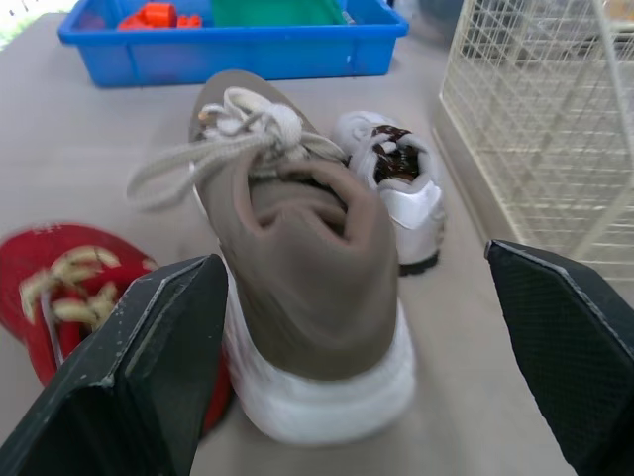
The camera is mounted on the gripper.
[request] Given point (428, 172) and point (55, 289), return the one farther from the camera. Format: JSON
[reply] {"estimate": "point (428, 172)"}
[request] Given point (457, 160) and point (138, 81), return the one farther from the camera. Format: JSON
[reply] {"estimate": "point (138, 81)"}
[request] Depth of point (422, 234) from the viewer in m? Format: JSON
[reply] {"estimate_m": 0.217}
